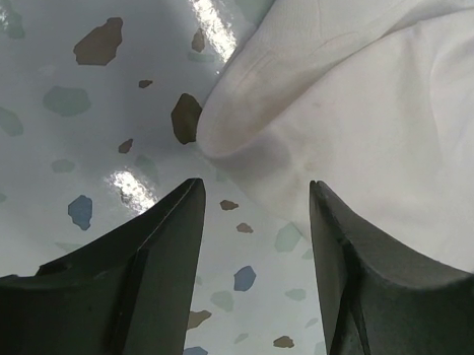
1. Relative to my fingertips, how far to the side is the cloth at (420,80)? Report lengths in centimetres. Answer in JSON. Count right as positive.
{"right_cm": 7.6}
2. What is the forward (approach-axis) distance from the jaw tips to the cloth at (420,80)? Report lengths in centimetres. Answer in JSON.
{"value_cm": 5.7}
